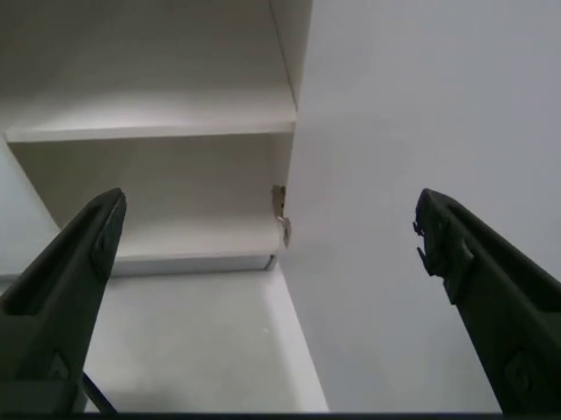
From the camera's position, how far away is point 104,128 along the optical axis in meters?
0.442

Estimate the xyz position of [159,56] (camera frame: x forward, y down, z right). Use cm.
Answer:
(54.2, -22.4, -17.7)

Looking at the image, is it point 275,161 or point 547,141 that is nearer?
point 547,141

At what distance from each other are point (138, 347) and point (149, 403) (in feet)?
0.321

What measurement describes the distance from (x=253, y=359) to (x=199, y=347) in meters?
0.099

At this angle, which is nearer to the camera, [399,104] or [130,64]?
[399,104]

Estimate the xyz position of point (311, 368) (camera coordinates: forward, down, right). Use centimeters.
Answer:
(66.1, 27.3, 5.1)

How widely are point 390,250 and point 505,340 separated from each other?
0.199m

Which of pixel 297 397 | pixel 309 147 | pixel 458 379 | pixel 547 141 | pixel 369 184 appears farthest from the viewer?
pixel 297 397

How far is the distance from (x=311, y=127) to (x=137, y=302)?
0.507 metres

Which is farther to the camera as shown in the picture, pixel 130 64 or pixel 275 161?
pixel 275 161

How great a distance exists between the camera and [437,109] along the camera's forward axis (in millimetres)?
206

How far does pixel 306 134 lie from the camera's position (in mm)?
428

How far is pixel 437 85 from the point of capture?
0.665 ft

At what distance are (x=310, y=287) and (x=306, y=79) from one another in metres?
0.263

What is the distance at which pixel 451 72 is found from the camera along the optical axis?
0.629ft

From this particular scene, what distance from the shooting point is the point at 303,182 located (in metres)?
0.470

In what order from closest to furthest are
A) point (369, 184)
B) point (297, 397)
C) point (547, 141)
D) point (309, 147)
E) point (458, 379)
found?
point (547, 141), point (458, 379), point (369, 184), point (309, 147), point (297, 397)

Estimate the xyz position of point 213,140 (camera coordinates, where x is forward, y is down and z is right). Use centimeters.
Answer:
(81.6, -14.9, -14.7)

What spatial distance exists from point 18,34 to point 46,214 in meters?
0.292

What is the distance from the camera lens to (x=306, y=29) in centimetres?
38.1

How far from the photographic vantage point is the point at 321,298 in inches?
18.39

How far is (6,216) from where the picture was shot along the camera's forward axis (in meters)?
0.516
